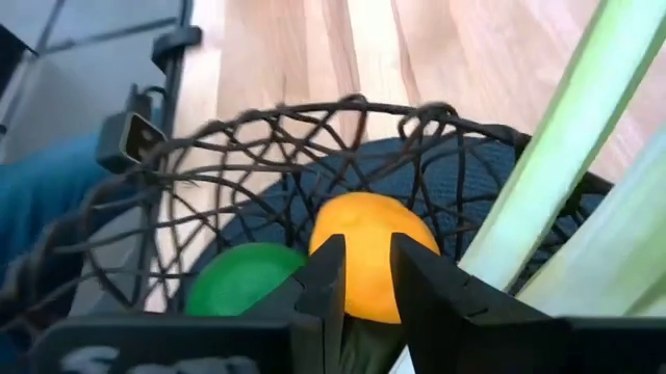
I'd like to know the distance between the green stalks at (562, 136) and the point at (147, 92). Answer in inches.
Around 13.0 inches.
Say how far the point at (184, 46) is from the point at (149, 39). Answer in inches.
Around 64.6 inches.
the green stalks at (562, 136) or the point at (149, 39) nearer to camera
The green stalks at (562, 136).
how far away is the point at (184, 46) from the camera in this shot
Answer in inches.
Around 14.3 inches.
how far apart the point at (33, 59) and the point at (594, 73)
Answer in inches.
Around 97.4 inches.
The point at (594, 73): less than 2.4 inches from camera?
Nope.
